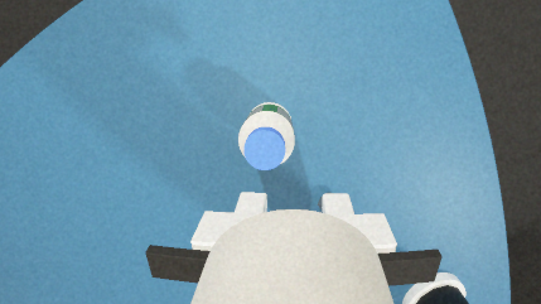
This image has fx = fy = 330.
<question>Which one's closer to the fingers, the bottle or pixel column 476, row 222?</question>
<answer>The bottle</answer>
